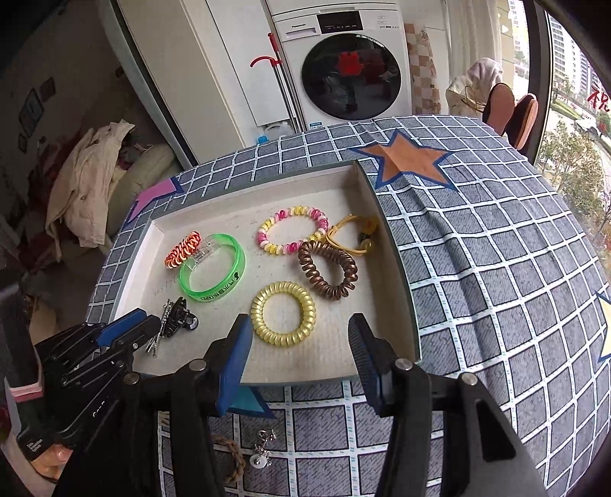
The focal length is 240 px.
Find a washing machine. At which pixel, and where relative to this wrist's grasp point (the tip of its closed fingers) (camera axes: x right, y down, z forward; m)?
(351, 65), offset (0.249, -0.961, 0.674)

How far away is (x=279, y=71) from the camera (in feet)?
2.389

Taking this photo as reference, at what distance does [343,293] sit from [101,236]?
3.507ft

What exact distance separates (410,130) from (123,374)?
0.464 meters

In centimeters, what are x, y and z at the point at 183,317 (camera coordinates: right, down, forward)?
(-10.7, 5.2, 19.4)

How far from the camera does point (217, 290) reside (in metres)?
0.203

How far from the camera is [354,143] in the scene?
320 millimetres

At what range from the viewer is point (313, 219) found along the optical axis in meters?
0.241

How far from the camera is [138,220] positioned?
1.244 ft

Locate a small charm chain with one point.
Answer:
(263, 447)

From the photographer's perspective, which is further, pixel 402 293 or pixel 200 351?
pixel 200 351

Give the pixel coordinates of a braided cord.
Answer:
(232, 459)

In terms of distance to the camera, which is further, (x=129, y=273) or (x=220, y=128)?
(x=220, y=128)

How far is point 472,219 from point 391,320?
0.147 m

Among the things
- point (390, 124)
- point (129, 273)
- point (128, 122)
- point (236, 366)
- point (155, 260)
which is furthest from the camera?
point (128, 122)

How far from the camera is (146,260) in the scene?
0.270 m

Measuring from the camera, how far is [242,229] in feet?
0.856

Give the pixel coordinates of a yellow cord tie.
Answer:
[354,237]

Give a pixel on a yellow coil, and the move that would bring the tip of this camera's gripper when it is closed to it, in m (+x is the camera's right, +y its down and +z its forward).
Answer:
[282, 338], offset (-0.013, 0.022, 0.040)

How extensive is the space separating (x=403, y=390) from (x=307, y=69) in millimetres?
1227

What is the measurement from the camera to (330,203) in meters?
0.253

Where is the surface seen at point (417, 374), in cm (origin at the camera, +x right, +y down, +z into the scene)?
(4.2, 4.0, 6.9)
